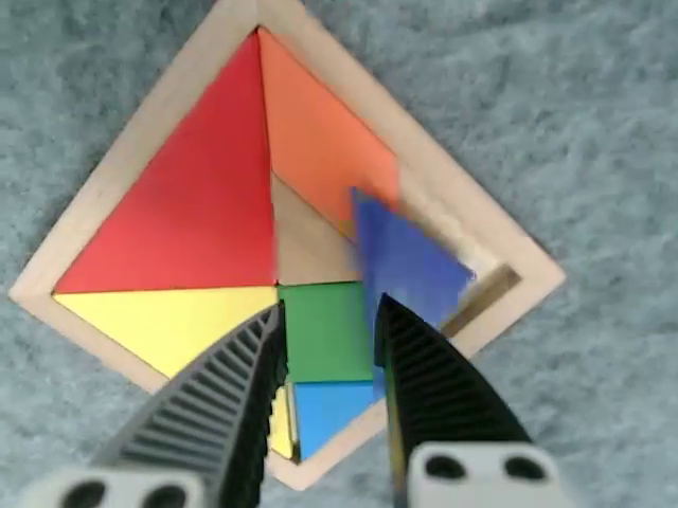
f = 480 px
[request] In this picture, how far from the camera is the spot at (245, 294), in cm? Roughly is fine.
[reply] 15 centimeters.
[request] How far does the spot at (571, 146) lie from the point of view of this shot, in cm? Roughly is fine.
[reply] 14 centimeters.
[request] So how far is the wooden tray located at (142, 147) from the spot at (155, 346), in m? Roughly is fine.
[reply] 0.06 meters.
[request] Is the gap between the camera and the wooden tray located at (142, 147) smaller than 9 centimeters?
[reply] No.
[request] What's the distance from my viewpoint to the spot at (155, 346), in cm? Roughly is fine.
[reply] 16 centimeters.
